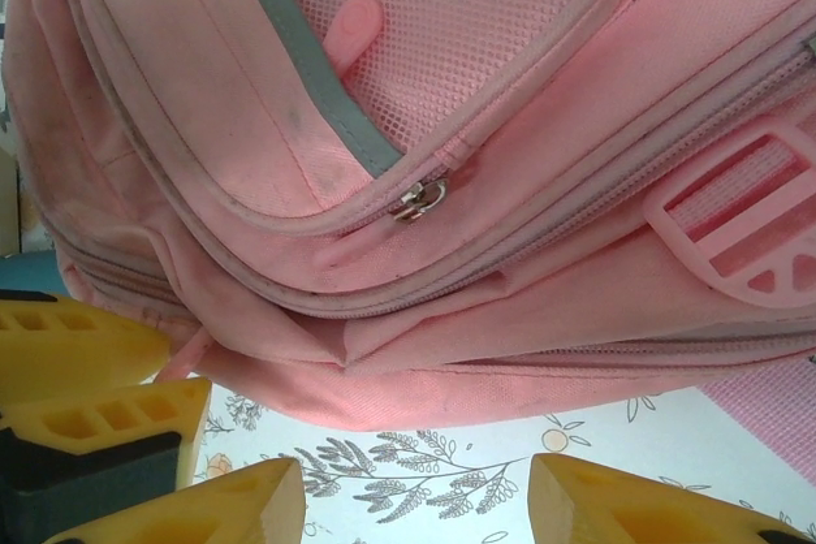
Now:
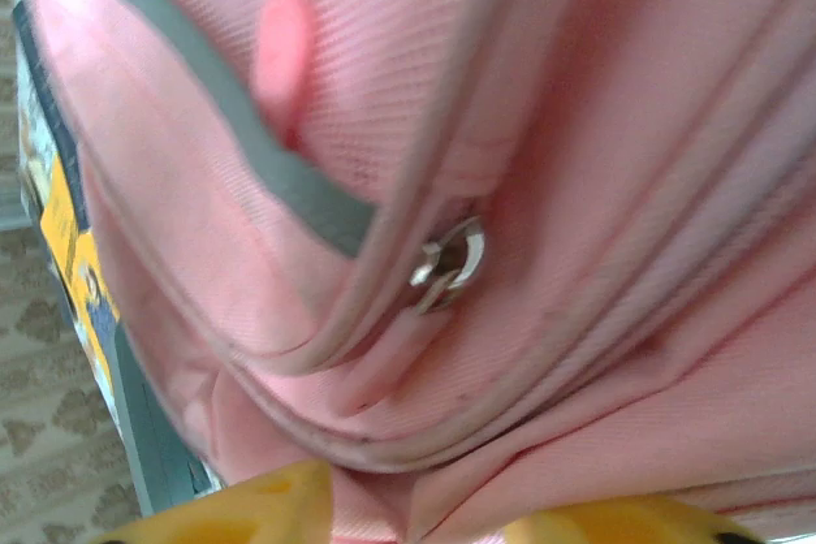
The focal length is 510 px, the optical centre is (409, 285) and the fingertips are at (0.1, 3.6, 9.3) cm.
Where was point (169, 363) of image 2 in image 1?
[61, 193]
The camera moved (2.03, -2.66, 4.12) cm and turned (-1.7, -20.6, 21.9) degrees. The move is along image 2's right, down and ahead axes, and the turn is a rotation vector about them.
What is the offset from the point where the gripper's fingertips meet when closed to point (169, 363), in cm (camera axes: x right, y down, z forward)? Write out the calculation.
Match in image 1: (61, 193)
Lens distortion: small
With the camera's turn undone = (61, 193) rotated by (1.7, 20.6, -21.9) degrees = (271, 277)
Shift in x = 271 - 169 = 102 px
Pixels from centre = 271 - 409 = -138 px
Depth = (focal length * move right - pixels from centre * move ahead) / shift = (510 * 2.03 - (-138) * 4.12) / 102 = (1035.3 - (-568.56)) / 102 = 1603.86 / 102 = 15.7 cm
Right of the camera = (x - centre x) * depth / focal length = (169 - 409) * 15.7 / 510 = -7.4 cm
Down from the camera = (y - centre y) * depth / focal length = (363 - 285) * 15.7 / 510 = 2.4 cm
Offset = (right, down, depth) - fingertips = (-7.4, 2.4, 15.7) - (0.1, 3.6, 9.3) = (-7.5, -1.2, 6.4) cm
Between the fingers? no
